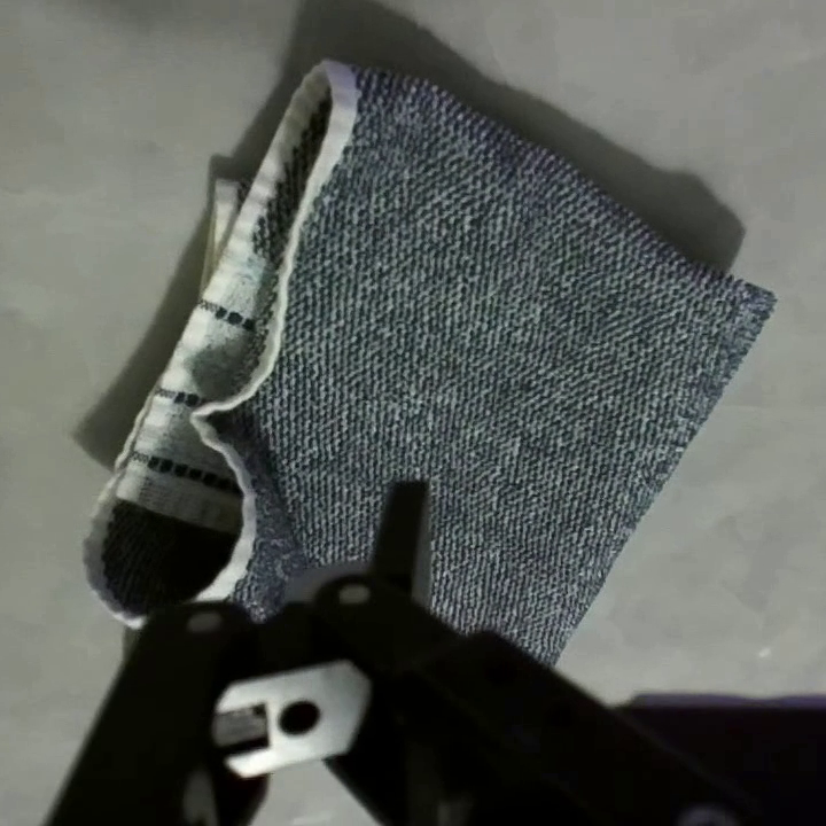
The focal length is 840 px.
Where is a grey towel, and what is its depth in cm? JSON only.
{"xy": [456, 334], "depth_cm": 30.8}
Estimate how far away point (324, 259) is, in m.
0.280
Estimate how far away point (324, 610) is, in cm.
11.2
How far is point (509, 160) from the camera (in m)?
0.278
